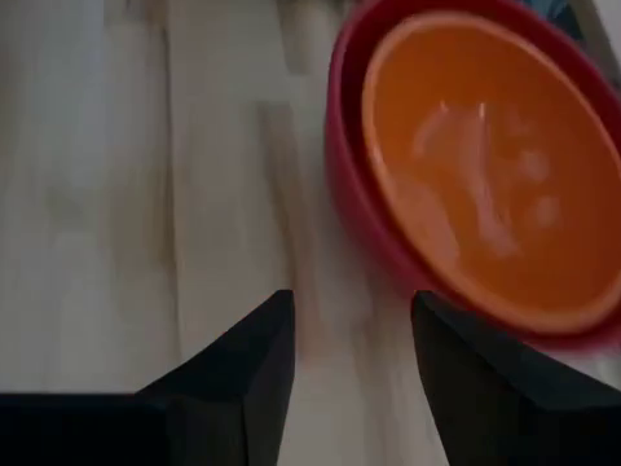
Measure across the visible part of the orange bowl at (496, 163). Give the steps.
Actual size ≈ 21.9 cm
Edge pixels: (394, 29), (605, 319)
Size in the image = sqrt((605 - 394)^2 + (319 - 29)^2) = 359 px
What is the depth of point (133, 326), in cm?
25.3
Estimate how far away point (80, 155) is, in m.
0.276
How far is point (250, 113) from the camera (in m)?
0.333
